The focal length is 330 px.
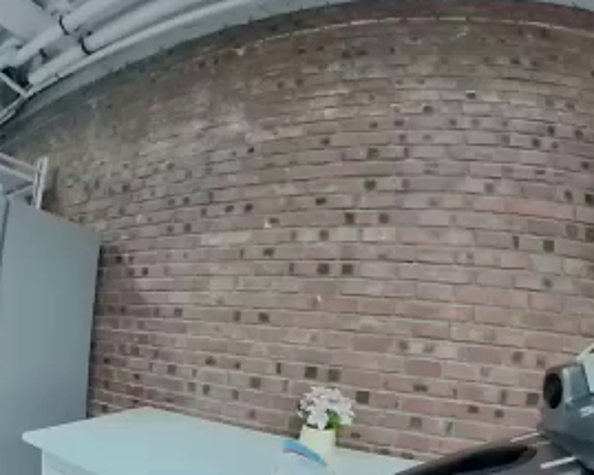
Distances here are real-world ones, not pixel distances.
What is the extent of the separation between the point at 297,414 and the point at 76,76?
2.283 metres

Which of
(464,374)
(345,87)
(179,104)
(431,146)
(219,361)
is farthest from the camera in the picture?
(179,104)

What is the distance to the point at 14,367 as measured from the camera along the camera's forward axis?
2.590 ft

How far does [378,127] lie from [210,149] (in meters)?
0.640

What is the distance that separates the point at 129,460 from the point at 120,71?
77.06 inches

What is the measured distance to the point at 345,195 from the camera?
122.4 centimetres

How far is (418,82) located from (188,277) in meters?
1.125

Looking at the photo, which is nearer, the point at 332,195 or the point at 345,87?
the point at 332,195

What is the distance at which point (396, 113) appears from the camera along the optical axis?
128.7 cm

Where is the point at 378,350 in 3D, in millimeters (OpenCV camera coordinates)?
(268, 336, 1041)

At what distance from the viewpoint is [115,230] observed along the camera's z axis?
54.83 inches

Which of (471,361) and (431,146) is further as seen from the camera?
(431,146)

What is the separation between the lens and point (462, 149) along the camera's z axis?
47.28 inches

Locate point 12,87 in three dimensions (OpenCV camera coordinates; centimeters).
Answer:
(-157.0, -106.8, 160.3)

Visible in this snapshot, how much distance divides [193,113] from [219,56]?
1.065 feet

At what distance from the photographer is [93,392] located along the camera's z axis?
116.4 centimetres

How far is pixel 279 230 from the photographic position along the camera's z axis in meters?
1.229

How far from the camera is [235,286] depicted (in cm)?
119.4

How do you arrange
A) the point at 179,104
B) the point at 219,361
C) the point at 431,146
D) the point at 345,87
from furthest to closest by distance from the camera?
the point at 179,104
the point at 345,87
the point at 431,146
the point at 219,361

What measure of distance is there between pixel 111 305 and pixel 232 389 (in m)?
0.675

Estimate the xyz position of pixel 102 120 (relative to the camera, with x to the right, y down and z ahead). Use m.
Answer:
(-0.963, -0.688, 1.638)

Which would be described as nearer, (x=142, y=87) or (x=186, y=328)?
(x=186, y=328)

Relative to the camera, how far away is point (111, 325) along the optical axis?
4.097ft
